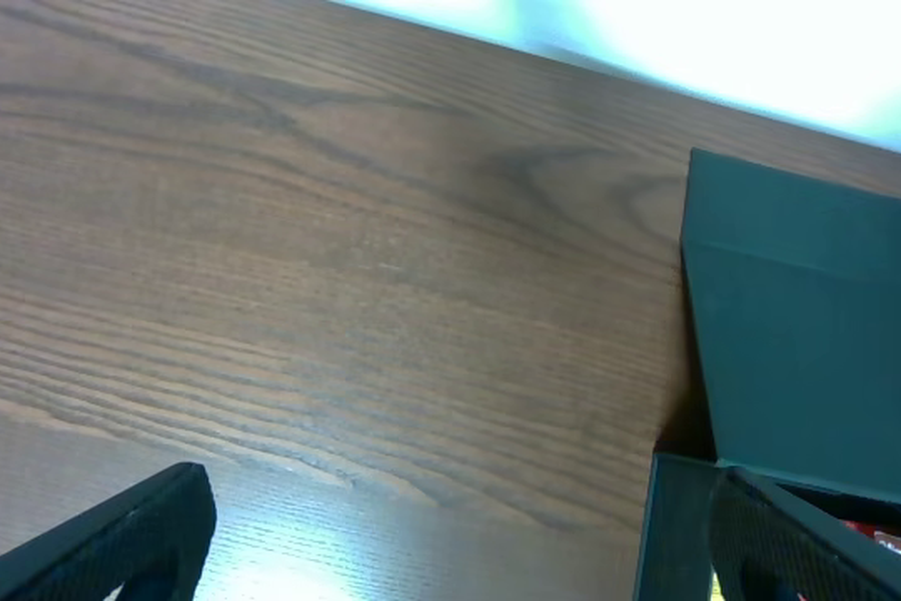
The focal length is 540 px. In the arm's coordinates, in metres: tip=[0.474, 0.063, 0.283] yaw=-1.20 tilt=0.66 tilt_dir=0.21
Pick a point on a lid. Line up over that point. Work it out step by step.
Lid: pixel (836, 406)
Where the gripper would land: (402, 427)
Error right in the picture: about 0.284 m
Error up in the picture: about 0.016 m
Picture right, in the arm's axes = (cos(yaw), sin(yaw)) = (cos(-1.20), sin(-1.20)) = (0.362, -0.932)
Picture up, in the arm's axes = (-sin(yaw), cos(yaw)) = (0.932, 0.362)
Move = error right * picture right + error up * picture up = 0.284 * (0.362, -0.932) + 0.016 * (0.932, 0.362) = (0.118, -0.259) m
Target = tip + move = (0.474, 0.063) + (0.118, -0.259) = (0.592, -0.196) m
Length of the move = sqrt(0.118^2 + (-0.259)^2) = 0.285 m
Lined up to begin with (within 0.02 m)? 0.285 >= 0.02, so no
